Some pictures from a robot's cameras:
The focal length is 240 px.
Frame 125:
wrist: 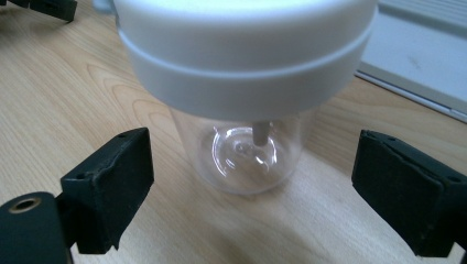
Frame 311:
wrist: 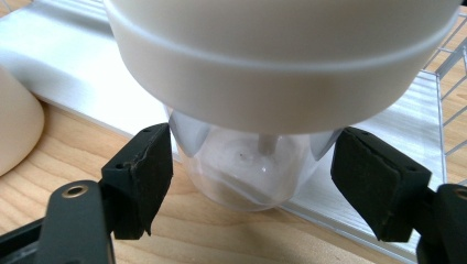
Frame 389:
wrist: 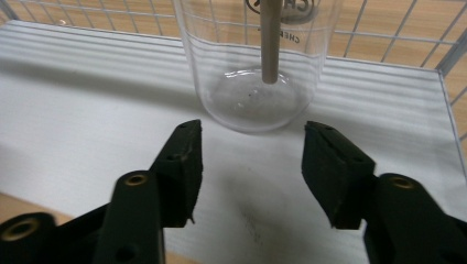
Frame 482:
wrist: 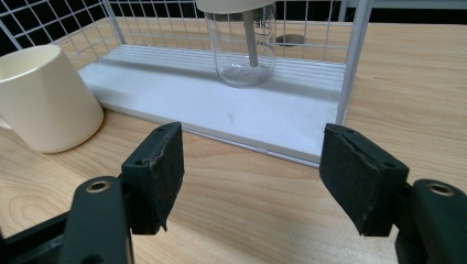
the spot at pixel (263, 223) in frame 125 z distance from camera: 5 inches
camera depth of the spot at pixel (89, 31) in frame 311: 9 inches
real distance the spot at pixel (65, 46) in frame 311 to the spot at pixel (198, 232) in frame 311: 8 inches
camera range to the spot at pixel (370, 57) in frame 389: 8 inches
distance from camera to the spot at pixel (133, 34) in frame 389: 8 inches
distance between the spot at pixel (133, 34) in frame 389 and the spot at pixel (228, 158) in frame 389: 6 inches
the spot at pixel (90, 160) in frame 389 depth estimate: 6 inches
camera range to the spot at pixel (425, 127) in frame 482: 9 inches
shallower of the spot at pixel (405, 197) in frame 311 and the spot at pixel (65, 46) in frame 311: The spot at pixel (405, 197) in frame 311
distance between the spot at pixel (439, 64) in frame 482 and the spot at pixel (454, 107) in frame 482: 3 inches
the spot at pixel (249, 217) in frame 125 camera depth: 5 inches
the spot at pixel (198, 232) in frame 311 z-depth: 5 inches
